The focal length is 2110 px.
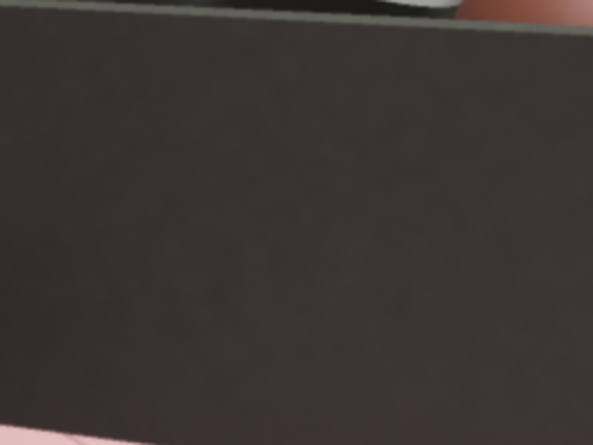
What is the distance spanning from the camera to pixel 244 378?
354 millimetres

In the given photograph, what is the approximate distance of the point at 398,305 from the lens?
13.47 inches

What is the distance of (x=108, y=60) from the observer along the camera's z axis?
0.350 meters

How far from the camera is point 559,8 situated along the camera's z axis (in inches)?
20.67

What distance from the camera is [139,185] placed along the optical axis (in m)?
0.353

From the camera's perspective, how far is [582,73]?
32.4cm

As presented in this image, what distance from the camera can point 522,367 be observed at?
0.337 metres

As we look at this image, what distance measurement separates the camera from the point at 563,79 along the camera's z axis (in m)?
0.325
